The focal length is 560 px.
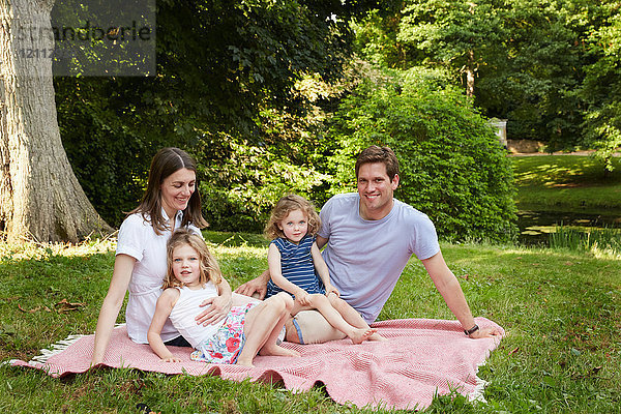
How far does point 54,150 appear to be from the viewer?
677 centimetres

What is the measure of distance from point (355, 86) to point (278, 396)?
12.8 metres

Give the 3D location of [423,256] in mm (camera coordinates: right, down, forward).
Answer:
(792, 344, 3893)

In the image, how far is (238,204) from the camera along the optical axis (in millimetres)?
11961

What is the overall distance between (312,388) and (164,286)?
109 centimetres

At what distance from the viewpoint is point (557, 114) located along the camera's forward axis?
30.8 meters

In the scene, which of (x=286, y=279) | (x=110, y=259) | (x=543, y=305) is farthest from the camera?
(x=110, y=259)

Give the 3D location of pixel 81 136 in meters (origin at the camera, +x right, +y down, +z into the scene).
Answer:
(-4.07, -1.26, 9.89)

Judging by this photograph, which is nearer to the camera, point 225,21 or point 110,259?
point 110,259

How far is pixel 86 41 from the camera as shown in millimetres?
9211

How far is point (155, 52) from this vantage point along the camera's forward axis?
28.2ft

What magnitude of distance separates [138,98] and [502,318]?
22.4 feet

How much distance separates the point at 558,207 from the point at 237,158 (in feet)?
52.3

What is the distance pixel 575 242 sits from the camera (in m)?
10.9

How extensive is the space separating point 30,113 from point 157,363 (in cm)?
470

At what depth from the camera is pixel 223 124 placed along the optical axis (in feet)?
31.7

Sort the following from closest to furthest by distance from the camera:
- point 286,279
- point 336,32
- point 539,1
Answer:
point 286,279 < point 336,32 < point 539,1

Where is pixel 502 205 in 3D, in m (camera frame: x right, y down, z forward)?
(4.56, -0.04, 13.23)

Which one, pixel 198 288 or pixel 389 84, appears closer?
pixel 198 288

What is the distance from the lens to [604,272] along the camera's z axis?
7.35m

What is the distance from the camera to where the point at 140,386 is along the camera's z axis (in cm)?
289

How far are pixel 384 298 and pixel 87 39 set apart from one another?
24.1 feet
